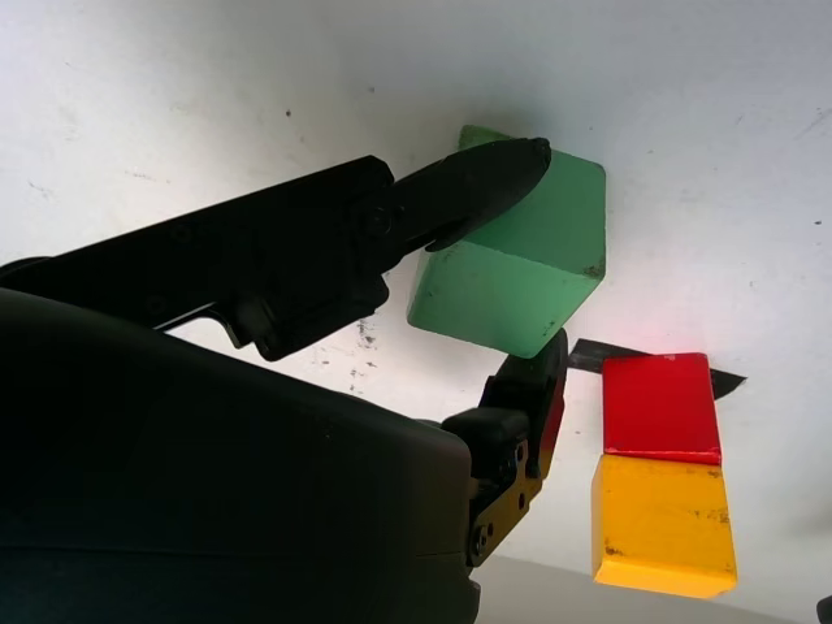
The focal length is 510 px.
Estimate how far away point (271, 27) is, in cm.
14.6
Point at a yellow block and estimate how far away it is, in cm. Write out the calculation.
Position in the image: (659, 512)
Edge pixels: (658, 591), (672, 461)
Apparent size = sqrt((672 - 658)**2 + (591 - 461)**2) = 131 px
Actual size ~ 5.4 cm
Distance from the camera = focal length * actual size / apparent size = 510 * 5.4 / 131 = 21.0 cm
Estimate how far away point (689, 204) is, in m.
0.169
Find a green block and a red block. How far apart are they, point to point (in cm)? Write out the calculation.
Green block: pixel (507, 286), depth ~ 13.8 cm
Red block: pixel (659, 412), depth ~ 22.8 cm
Gap across the image ~ 9.7 cm
Depth gap = 22.8 - 13.8 = 9.0 cm
Straight-line distance = sqrt(gap across the image**2 + depth gap**2) = sqrt(9.7**2 + 9.0**2) = 13.2 cm
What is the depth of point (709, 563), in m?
0.194
